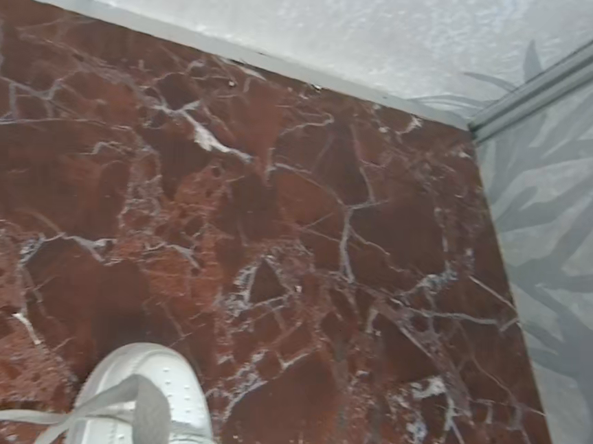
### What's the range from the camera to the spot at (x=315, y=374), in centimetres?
approximately 44.6 cm

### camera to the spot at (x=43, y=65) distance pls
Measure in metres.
approximately 0.376 m

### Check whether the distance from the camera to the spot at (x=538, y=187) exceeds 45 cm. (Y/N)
Y

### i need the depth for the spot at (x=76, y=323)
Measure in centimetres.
approximately 31.8 cm

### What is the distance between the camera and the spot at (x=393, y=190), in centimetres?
approximately 61.8 cm

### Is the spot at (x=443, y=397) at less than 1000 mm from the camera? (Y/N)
Y

